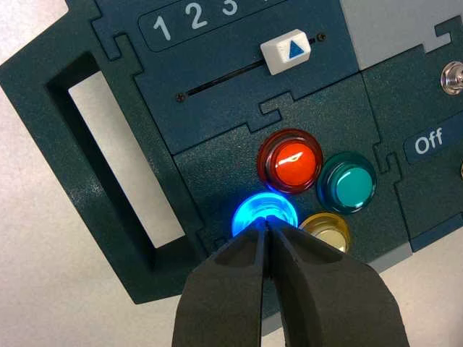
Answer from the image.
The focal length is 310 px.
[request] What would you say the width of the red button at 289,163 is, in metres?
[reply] About 0.030 m.
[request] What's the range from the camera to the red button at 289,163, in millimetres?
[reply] About 145 mm.
